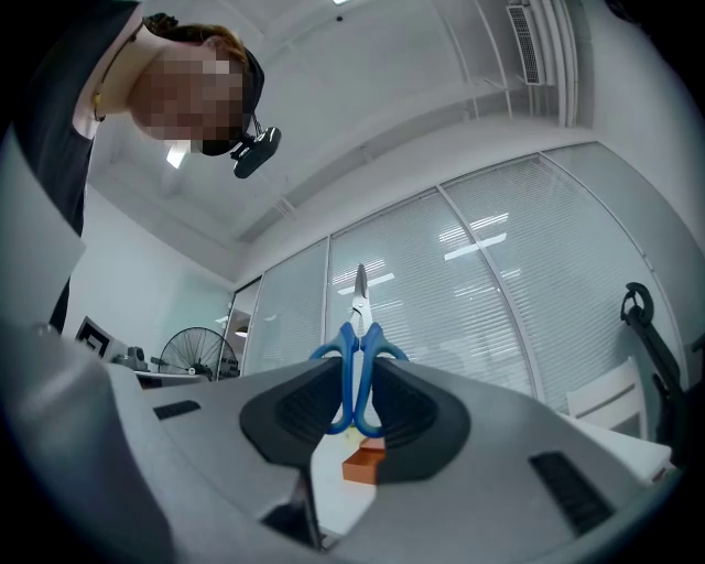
depth of pixel (366, 158) = 1.89 m
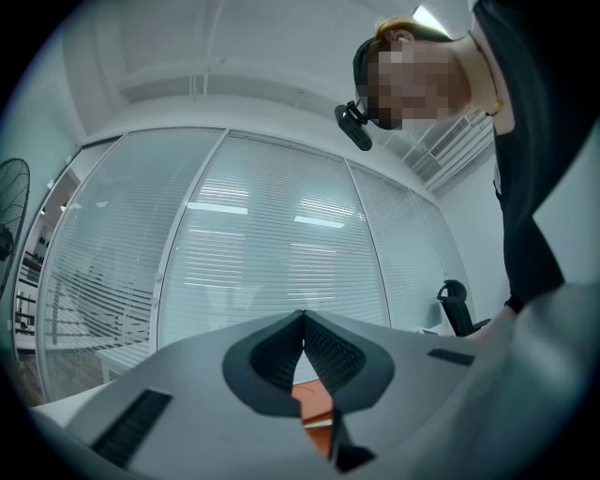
depth of pixel (223, 139) = 0.85 m
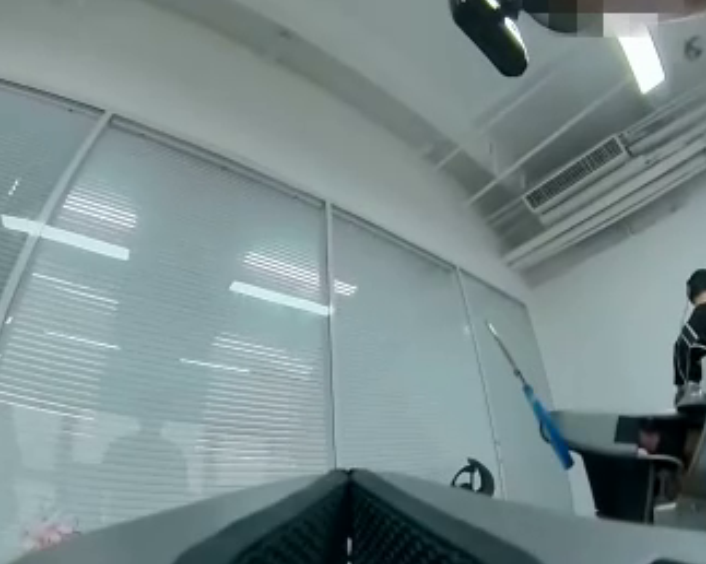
depth of pixel (359, 265) = 1.60 m
